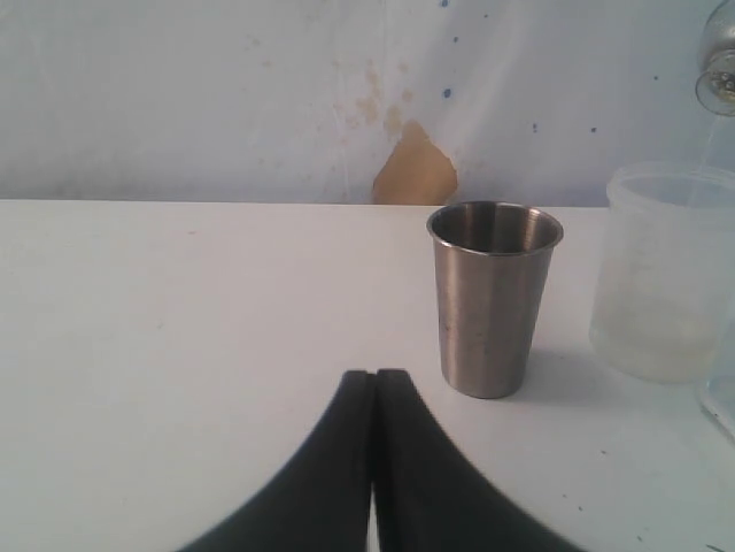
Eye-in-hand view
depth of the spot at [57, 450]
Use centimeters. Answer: 35.9 centimeters
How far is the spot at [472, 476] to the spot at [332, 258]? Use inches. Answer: 20.7 inches
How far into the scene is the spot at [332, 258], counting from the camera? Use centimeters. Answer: 60.0 centimeters
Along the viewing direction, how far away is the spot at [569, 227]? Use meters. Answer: 0.681 meters
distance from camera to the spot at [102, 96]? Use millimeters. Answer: 701 millimeters
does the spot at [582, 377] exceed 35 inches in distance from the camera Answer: No
